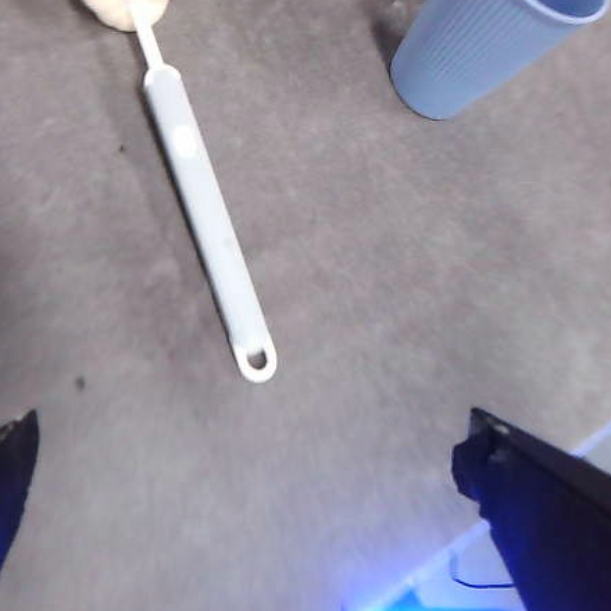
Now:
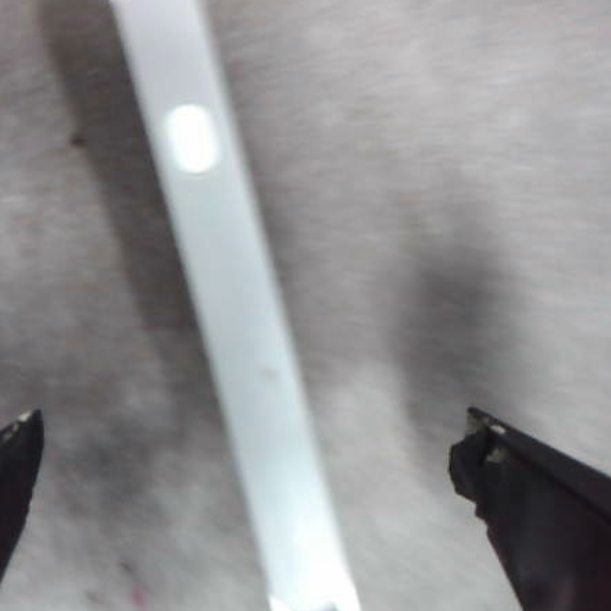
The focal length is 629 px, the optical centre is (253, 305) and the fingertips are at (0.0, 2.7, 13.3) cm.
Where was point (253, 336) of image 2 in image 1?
[218, 225]
